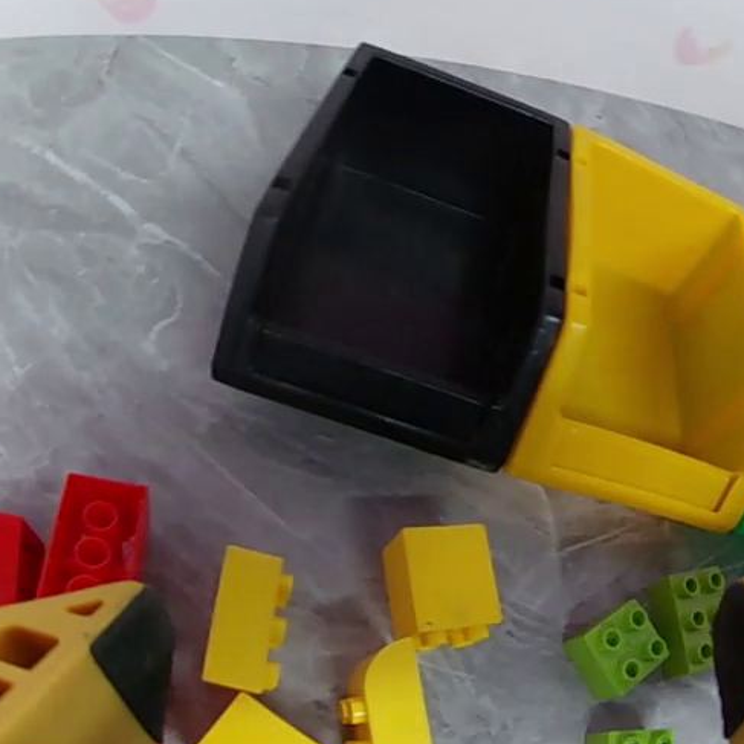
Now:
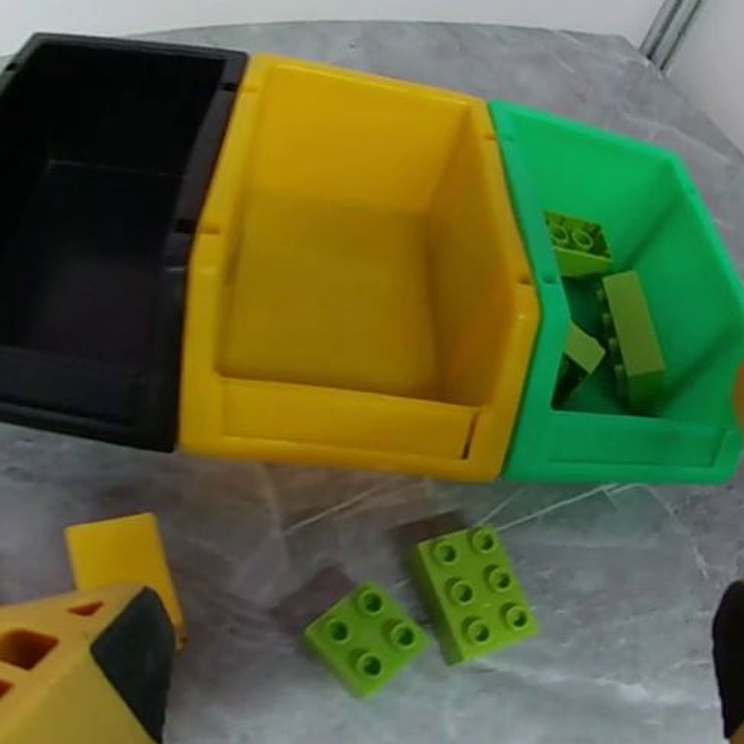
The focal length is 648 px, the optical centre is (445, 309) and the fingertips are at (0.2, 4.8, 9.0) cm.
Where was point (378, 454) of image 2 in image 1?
[659, 498]
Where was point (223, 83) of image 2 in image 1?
[557, 149]
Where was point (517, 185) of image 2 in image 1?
out of view
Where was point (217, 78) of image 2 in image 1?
[550, 142]
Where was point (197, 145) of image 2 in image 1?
[550, 207]
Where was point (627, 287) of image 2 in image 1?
out of view
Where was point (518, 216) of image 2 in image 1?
out of view
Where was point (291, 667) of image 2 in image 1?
[551, 668]
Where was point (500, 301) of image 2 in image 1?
out of view
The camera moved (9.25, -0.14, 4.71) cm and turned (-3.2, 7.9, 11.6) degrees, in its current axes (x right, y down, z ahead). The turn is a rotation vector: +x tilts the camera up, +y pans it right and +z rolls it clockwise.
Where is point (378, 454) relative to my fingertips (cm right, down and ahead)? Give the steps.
Match in image 1: (659, 498)
Lens distortion: too large to triangulate
Depth by eye ≈ 22.5 cm
Right of the camera = (x - centre x) × depth / focal length = (378 - 445) × 22.5 / 648 = -2.3 cm
Down from the camera = (y - centre y) × depth / focal length = (454 - 309) × 22.5 / 648 = 5.0 cm
From the fingertips = (right, down, depth) - fingertips = (-2.3, 5.0, 22.5) - (0.2, 4.8, 9.0) = (-2.5, 0.2, 13.5) cm
Between the fingers? no
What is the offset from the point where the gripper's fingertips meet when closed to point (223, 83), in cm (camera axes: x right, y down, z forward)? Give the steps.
Match in image 1: (557, 149)
Lens distortion: too large to triangulate
Depth by eye ≈ 26.0 cm
Right of the camera ≈ -9.8 cm
Down from the camera ≈ -10.0 cm
From the fingertips = (right, down, depth) - fingertips = (-9.8, -10.0, 26.0) - (0.2, 4.8, 9.0) = (-10.0, -14.8, 17.0) cm
Between the fingers? no
